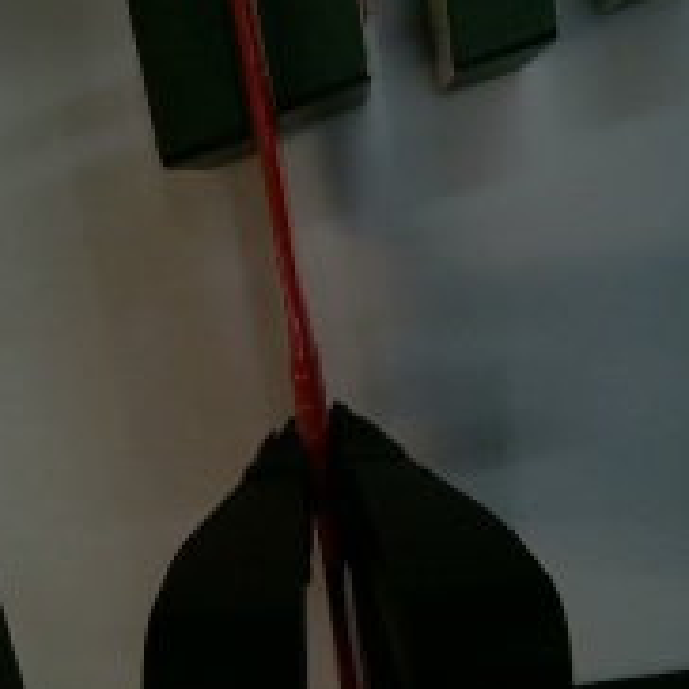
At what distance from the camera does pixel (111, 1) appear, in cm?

15.4 cm

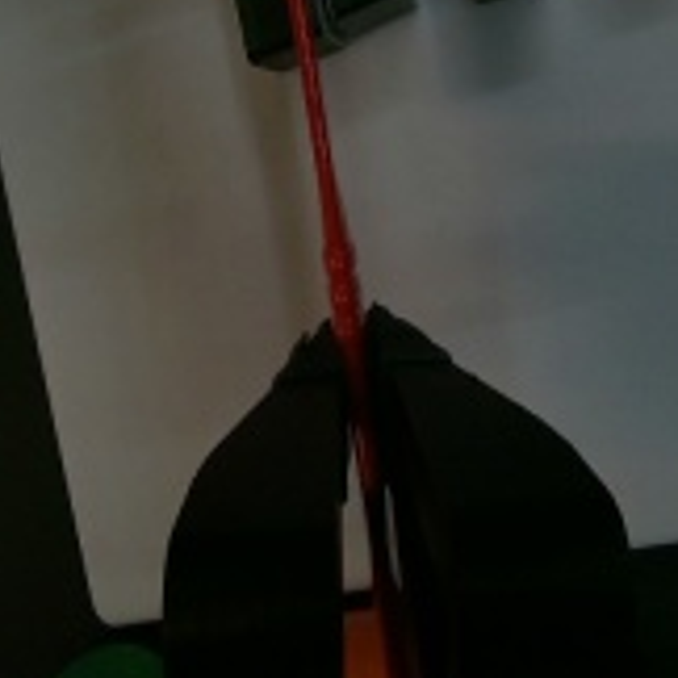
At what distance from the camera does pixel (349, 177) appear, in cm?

19.8 cm

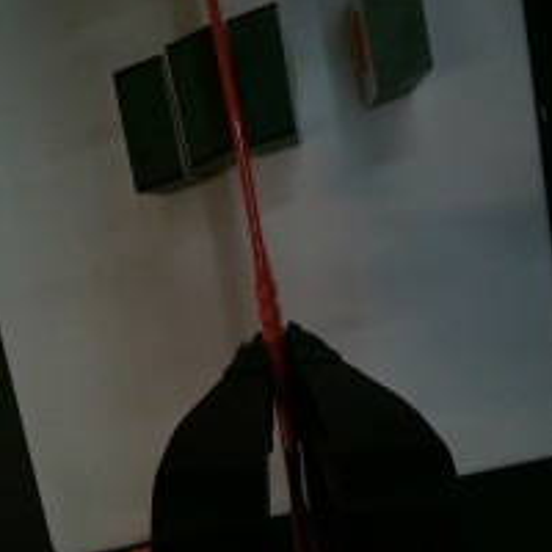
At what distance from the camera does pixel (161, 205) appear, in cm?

20.8 cm

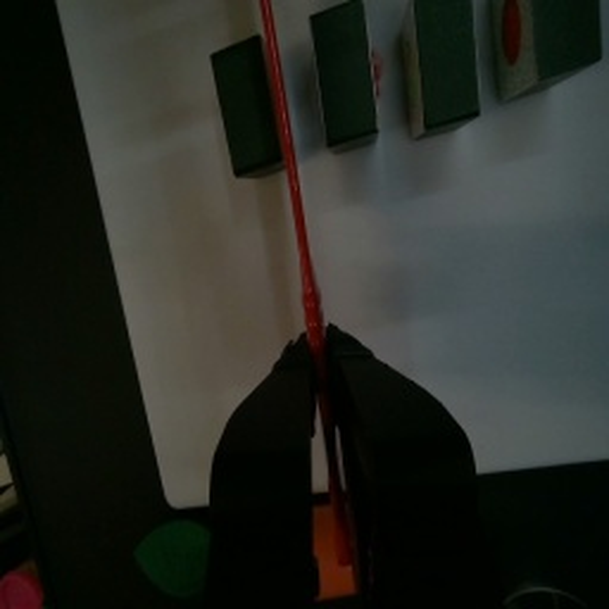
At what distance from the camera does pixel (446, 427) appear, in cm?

7.7 cm

